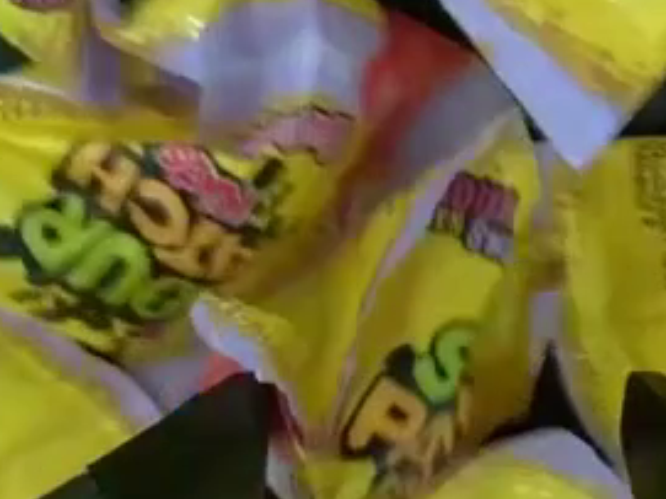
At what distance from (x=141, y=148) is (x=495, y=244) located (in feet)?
0.164

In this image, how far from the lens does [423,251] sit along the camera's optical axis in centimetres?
11.1

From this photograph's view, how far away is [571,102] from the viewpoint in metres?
0.097

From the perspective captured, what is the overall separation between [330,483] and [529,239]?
0.045 metres

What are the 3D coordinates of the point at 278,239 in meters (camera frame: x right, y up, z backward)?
(-0.007, 0.001, -0.111)

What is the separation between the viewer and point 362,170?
11.5 cm

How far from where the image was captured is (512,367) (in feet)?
0.392

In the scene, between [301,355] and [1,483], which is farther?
[1,483]

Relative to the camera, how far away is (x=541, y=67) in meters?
0.095

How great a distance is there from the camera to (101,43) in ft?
0.332

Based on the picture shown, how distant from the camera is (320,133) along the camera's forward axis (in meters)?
0.108

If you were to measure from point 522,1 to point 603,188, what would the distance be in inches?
1.44

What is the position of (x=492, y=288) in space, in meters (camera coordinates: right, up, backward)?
(0.023, -0.006, -0.113)

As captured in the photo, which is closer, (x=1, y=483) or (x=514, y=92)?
(x=514, y=92)

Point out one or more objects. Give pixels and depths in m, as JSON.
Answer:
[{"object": "yellow candy", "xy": [87, 244], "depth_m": 0.104}]

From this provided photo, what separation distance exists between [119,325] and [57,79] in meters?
0.034

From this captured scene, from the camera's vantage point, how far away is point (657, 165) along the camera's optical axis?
0.376 feet
